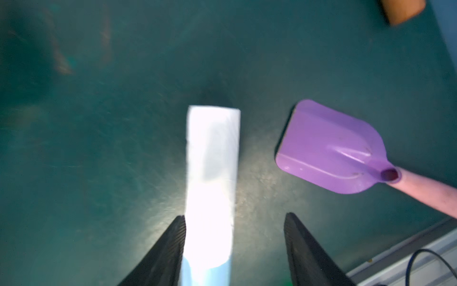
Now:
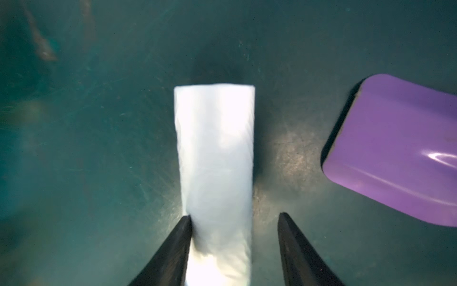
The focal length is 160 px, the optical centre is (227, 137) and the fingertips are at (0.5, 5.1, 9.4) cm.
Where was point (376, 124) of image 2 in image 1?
[304, 130]
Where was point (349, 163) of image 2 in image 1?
[291, 156]
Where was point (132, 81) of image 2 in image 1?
[137, 95]
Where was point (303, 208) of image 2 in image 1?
[264, 191]
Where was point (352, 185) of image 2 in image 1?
[294, 172]
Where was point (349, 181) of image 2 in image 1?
[292, 169]
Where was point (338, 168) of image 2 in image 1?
[285, 160]
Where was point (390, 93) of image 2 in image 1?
[312, 111]
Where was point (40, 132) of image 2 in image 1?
[44, 132]
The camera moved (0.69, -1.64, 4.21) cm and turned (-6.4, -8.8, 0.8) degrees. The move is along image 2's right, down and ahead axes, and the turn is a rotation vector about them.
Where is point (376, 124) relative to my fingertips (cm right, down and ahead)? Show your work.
Match in image 1: (304, 130)
Lens distortion: small
With the camera's turn undone = (304, 130) rotated by (6.4, 8.8, -0.8) degrees = (338, 109)
Parallax in x = 338 − 376 = -38 px
Pixels from centre = 338 − 227 = 111 px
Depth = (focal length × move right − pixels from centre × move ahead) ÷ parallax = (160 × 0.69 − 111 × 4.21) ÷ (-38) = (110.4 − 467.31) ÷ (-38) = -356.91 ÷ (-38) = 9.4 cm
Right of the camera = (x − centre x) × depth ÷ focal length = (376 − 227) × 9.4 ÷ 160 = 8.8 cm
Down from the camera = (y − centre y) × depth ÷ focal length = (124 − 137) × 9.4 ÷ 160 = -0.8 cm
From the fingertips = (right, down, depth) − fingertips = (8.8, -0.8, 9.4) − (0.5, 5.1, 9.4) = (8.3, -5.9, 0.0) cm
Between the fingers? no
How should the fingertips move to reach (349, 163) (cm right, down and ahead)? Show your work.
Match in image 1: (291, 156)
Lens distortion: small
With the camera's turn undone = (291, 156) rotated by (6.4, 8.8, -0.8) degrees = (321, 138)
Parallax in x = 321 − 349 = -28 px
Pixels from centre = 321 − 227 = 94 px
Depth = (focal length × move right − pixels from centre × move ahead) ÷ parallax = (160 × 0.69 − 94 × 4.21) ÷ (-28) = (110.4 − 395.74) ÷ (-28) = -285.34 ÷ (-28) = 10.2 cm
Right of the camera = (x − centre x) × depth ÷ focal length = (349 − 227) × 10.2 ÷ 160 = 7.8 cm
Down from the camera = (y − centre y) × depth ÷ focal length = (163 − 137) × 10.2 ÷ 160 = 1.7 cm
From the fingertips = (right, down, depth) − fingertips = (7.8, 1.7, 10.2) − (0.5, 5.1, 9.4) = (7.3, -3.4, 0.8) cm
Between the fingers? no
